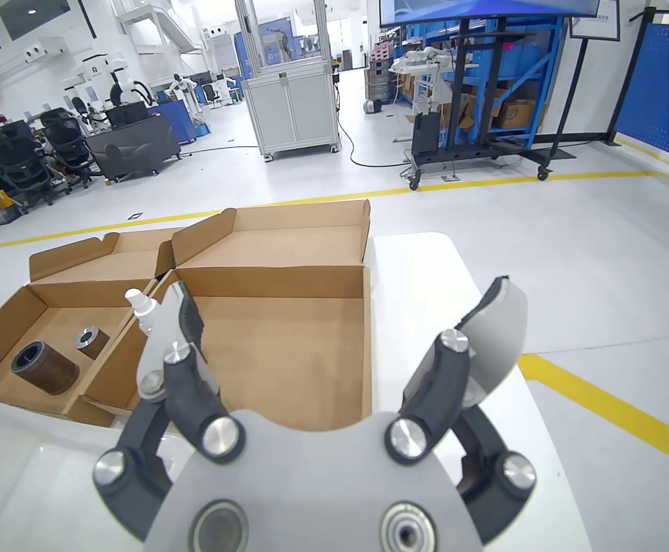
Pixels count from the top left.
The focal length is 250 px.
### Could you work out the distance between the surface at <149, 186> and the surface at <546, 29>? Report lengths in meters.
3.94

### Figure out the depth difference between the surface at <149, 186> and the closer surface at <546, 29>
Report lengths in meters.
1.35

### is the surface at <132, 208> closer than 2 metres to the camera
Write 1 for yes and 0 for no.
0

### the depth at the surface at <391, 134>? Report lengths in meters.
2.91

